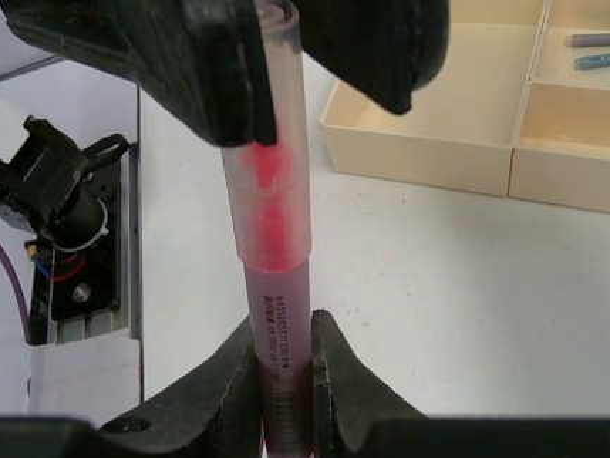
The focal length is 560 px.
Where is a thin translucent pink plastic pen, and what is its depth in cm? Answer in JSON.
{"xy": [266, 175], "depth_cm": 7.6}
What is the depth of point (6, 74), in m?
0.77
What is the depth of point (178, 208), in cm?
58.0
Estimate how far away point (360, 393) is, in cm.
8.9
